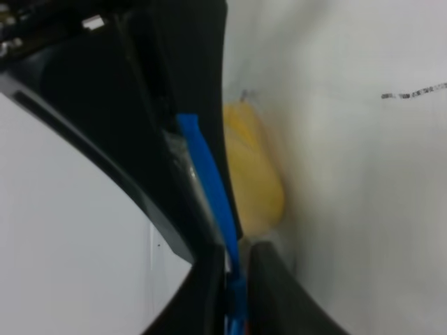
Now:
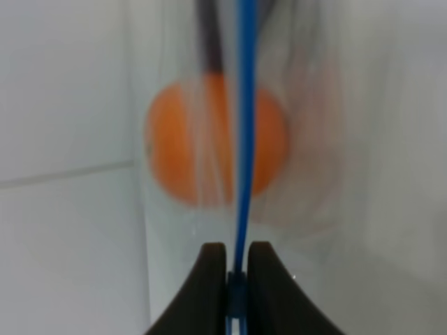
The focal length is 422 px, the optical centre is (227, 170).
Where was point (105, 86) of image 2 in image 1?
[137, 319]
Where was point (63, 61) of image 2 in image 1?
[103, 301]
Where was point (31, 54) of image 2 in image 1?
[75, 297]
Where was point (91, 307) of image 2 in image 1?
out of view
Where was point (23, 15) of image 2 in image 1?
[71, 265]
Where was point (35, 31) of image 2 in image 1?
[81, 278]
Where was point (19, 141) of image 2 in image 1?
out of view
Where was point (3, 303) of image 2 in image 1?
out of view
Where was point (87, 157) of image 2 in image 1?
out of view
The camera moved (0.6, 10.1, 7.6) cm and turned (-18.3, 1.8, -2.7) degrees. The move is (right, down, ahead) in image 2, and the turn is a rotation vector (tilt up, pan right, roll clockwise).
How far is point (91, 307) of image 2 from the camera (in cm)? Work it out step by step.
In image 1: out of view, so can't triangulate
Depth by eye ≈ 59.0 cm
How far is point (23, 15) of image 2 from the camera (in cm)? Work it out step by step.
In image 1: (71, 265)
Lens distortion: small
With the camera's turn undone = (71, 265) rotated by (18.3, -1.8, 2.7) degrees = (57, 121)
Shift in y = 121 - 15 = 106 px
Pixels from centre = 121 - 170 = -49 px
Depth = (focal length · move down - pixels from centre · move ahead) / shift = (422 · 10.1 - (-49) · 7.6) / 106 = (4262.2 - (-372.4)) / 106 = 4634.6 / 106 = 43.7 cm
